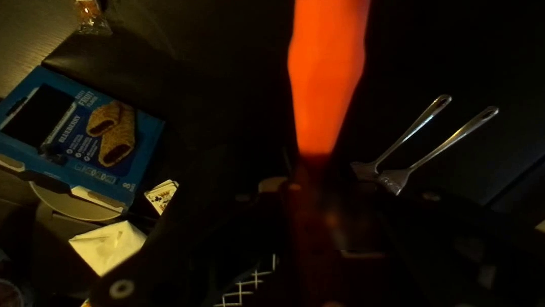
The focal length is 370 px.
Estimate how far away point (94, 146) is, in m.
0.499
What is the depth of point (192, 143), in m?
0.616
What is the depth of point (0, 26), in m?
0.516
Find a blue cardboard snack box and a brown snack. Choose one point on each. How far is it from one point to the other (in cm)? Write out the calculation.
Blue cardboard snack box: at (61, 133), depth: about 48.7 cm
Brown snack: at (117, 142), depth: about 52.0 cm
Offset in the image plane: about 6.4 cm
Depth offset = 52.0 - 48.7 = 3.3 cm
Straight-line distance = sqrt(offset in the image plane^2 + depth offset^2) = sqrt(6.4^2 + 3.3^2) = 7.2 cm
